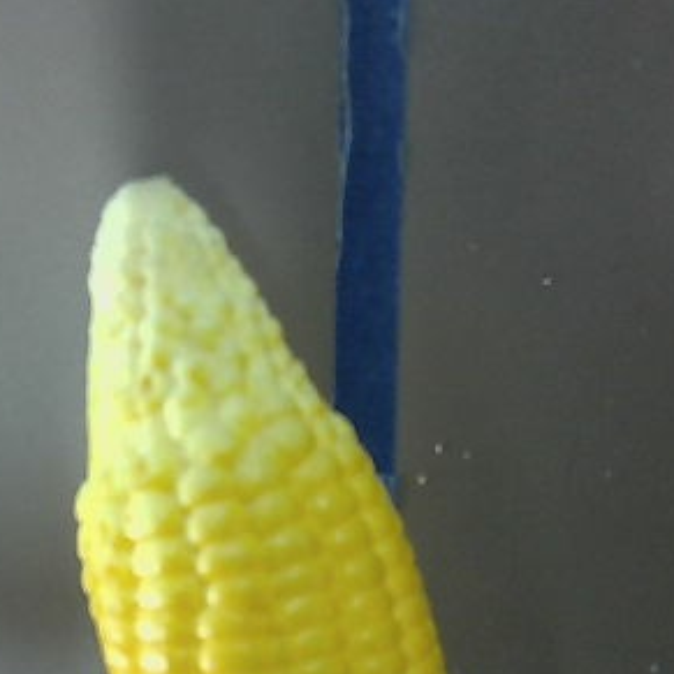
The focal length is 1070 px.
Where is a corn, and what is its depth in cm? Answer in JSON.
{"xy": [248, 566], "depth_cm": 12.8}
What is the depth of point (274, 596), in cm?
12.9
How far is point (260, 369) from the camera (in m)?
0.14
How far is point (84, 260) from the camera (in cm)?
17.5
